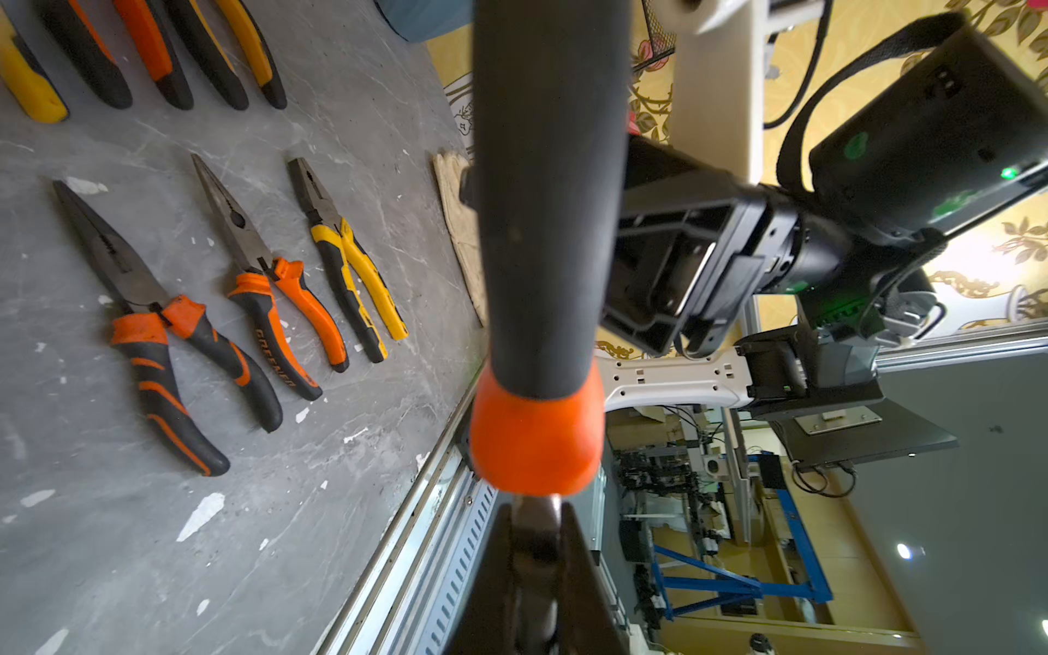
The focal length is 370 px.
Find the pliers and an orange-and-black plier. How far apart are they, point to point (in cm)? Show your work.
Pliers: at (340, 249), depth ≈ 32.1 cm
Orange-and-black plier: at (263, 267), depth ≈ 26.0 cm
Gap across the image ≈ 3.3 cm
Depth gap = 32.1 - 26.0 = 6.1 cm
Total distance = sqrt(gap across the image^2 + depth gap^2) = sqrt(3.3^2 + 6.1^2) = 6.9 cm
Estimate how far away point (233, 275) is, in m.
0.253
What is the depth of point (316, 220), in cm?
31.3
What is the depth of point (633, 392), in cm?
42.2
